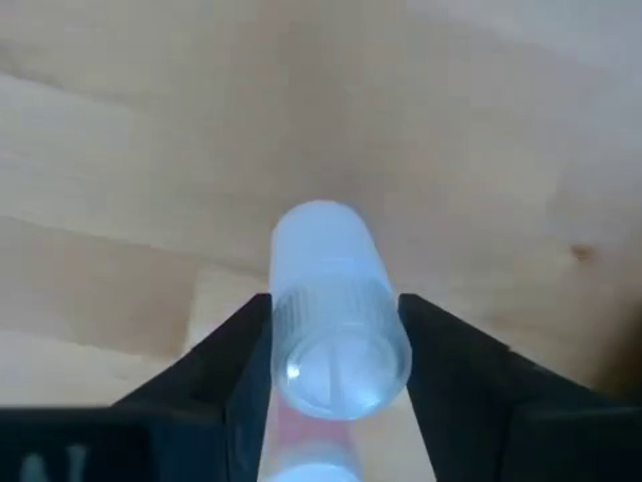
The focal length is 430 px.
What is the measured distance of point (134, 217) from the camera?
144 millimetres

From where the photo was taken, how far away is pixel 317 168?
141 mm

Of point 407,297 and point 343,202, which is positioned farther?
point 343,202

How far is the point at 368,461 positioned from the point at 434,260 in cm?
10.6

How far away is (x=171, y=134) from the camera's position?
0.436ft

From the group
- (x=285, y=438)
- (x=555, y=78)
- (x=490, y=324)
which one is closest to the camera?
(x=285, y=438)

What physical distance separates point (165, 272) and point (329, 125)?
7.8cm

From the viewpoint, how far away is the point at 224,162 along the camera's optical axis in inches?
5.44

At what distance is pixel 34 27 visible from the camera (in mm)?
117

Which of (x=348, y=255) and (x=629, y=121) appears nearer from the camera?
(x=348, y=255)

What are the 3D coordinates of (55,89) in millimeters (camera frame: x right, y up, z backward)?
(-80, 46, -125)

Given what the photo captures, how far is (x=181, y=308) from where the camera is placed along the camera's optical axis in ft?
0.525

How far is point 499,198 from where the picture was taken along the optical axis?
0.493ft

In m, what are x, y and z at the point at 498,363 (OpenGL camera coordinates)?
(0.028, -0.019, -0.070)

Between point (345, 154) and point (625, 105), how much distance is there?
0.089 metres

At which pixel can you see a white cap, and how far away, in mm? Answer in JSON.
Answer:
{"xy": [332, 355], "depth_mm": 89}

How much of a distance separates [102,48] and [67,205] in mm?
53

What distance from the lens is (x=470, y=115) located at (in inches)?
5.42
